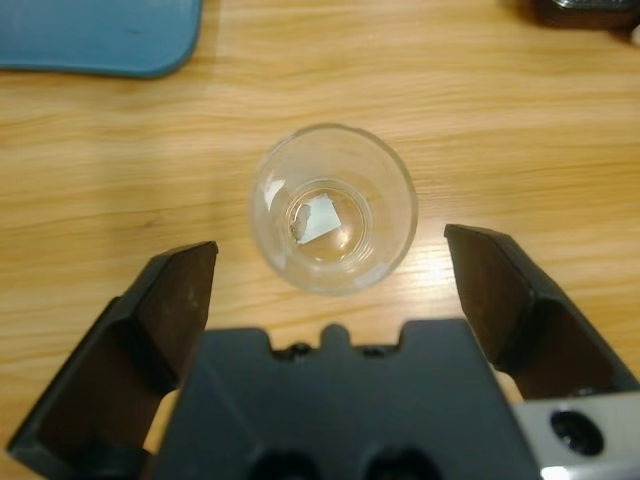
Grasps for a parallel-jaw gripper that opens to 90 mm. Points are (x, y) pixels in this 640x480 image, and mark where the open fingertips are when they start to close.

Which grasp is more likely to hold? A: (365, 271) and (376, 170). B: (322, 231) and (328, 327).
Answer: B

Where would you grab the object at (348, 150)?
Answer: [[364, 306], [377, 134]]

